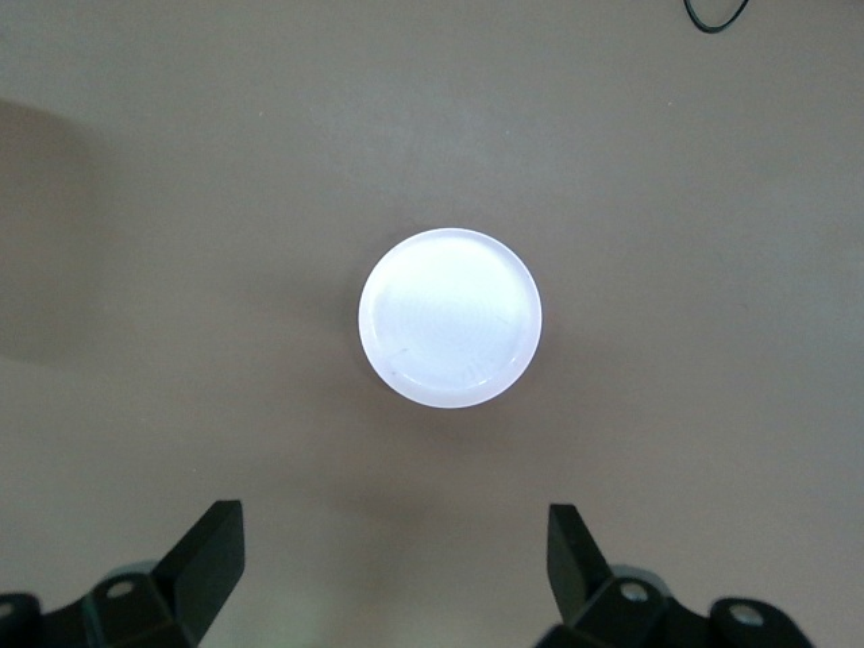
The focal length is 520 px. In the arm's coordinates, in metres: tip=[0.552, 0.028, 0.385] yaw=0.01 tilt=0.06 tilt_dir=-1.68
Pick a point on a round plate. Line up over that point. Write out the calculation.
Round plate: pixel (451, 317)
Going straight down, the gripper lands at: (423, 319)
Offset right in the picture ≈ 0.029 m
Offset up in the picture ≈ 0.002 m
Picture right, in the arm's axes = (cos(yaw), sin(yaw)) = (cos(0.01), sin(0.01)) = (1.000, 0.010)
Picture up, in the arm's axes = (-sin(yaw), cos(yaw)) = (-0.010, 1.000)
Move = offset right · picture right + offset up · picture up = 0.029 · (1.000, 0.010) + 0.002 · (-0.010, 1.000) = (0.029, 0.002) m
Goal = tip + move = (0.552, 0.028) + (0.029, 0.002) = (0.581, 0.030) m
Distance to move = √(0.029² + 0.002²) = 0.029 m
Lined up already (within 0.02 m)? 0.029 ≥ 0.02, so no
